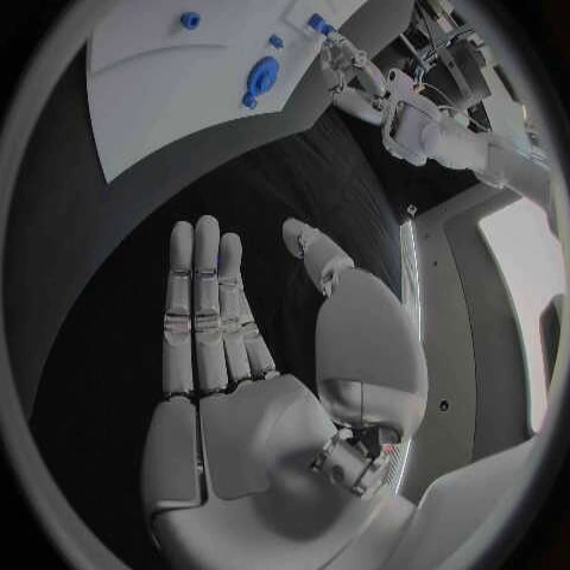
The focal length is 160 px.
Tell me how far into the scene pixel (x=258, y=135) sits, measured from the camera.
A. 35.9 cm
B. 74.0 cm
A
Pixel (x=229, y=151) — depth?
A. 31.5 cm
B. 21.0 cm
A
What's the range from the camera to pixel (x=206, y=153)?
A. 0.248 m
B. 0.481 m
A
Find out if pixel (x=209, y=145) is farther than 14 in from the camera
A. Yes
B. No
B
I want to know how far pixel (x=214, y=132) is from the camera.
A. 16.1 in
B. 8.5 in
B
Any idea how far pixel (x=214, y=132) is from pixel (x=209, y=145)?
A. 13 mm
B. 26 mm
B
